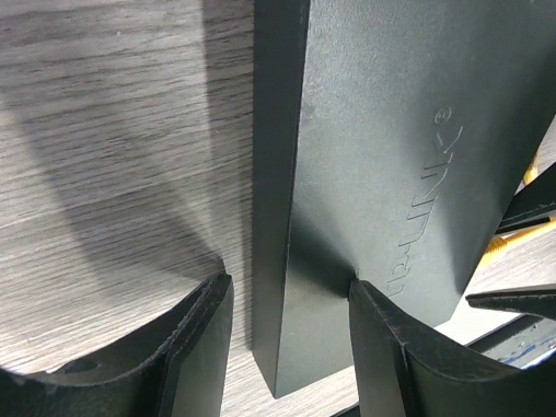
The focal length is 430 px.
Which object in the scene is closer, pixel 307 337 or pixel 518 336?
pixel 307 337

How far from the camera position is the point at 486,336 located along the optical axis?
0.371 m

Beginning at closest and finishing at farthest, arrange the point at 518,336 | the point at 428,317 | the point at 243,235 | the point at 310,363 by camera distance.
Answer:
the point at 243,235
the point at 310,363
the point at 428,317
the point at 518,336

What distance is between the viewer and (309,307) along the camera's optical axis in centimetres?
14.4

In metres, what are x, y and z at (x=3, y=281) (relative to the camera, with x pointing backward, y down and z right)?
(-0.116, 0.020, -0.073)

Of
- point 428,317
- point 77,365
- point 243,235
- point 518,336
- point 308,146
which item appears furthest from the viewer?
point 518,336

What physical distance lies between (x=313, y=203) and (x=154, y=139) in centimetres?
4.4

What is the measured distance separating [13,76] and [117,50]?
0.021 meters

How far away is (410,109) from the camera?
0.109m

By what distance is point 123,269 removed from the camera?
0.430 feet

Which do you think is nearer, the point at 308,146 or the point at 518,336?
the point at 308,146

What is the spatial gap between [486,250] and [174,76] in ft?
0.538

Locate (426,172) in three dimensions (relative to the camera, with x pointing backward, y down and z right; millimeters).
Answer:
(-128, -11, 45)

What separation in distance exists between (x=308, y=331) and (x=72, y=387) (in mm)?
118

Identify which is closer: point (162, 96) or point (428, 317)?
point (162, 96)

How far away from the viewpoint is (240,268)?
15.5 cm

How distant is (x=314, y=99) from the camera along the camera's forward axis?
9.4 cm

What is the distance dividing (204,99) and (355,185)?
0.149ft

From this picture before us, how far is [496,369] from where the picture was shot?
0.067 m

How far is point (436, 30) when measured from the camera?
97mm

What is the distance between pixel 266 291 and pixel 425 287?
71mm

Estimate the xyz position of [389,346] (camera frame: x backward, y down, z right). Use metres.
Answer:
(-0.083, 0.027, 0.022)

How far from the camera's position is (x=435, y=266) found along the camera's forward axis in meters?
0.168
